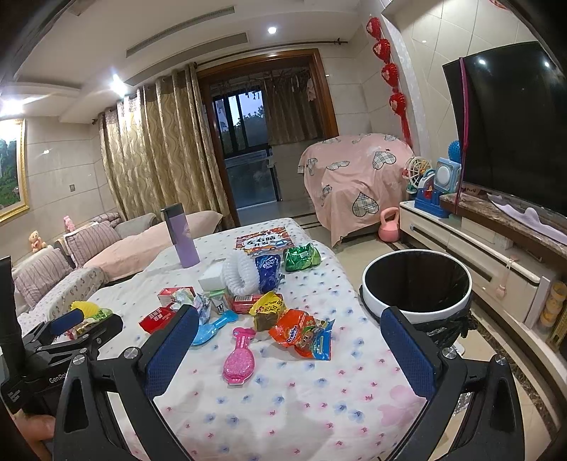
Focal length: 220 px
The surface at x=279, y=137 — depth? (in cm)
346
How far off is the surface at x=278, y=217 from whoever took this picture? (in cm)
300
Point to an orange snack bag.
x=305, y=333
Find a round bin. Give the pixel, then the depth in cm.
x=416, y=284, 41 cm
